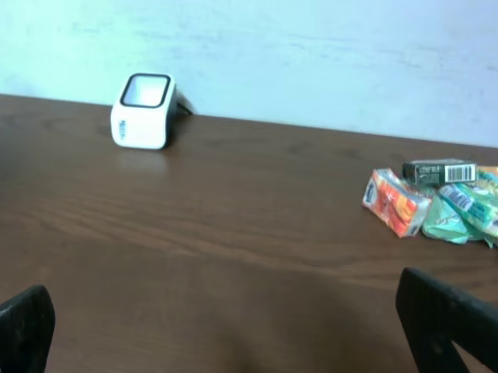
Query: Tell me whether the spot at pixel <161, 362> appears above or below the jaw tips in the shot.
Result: In the shot, the spot at pixel <161, 362> is below the jaw tips.
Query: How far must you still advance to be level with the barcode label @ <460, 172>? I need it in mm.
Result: 281 mm ahead.
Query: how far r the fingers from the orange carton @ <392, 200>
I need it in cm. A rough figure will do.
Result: 35 cm in a straight line.
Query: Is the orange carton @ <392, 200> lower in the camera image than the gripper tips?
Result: No.
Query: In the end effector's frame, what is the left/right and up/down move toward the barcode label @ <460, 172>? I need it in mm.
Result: The sideways and vertical offset from the gripper's axis to the barcode label @ <460, 172> is 276 mm to the right and 73 mm down.
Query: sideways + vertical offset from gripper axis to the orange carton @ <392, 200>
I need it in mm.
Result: Move the gripper 200 mm to the right and 104 mm down.
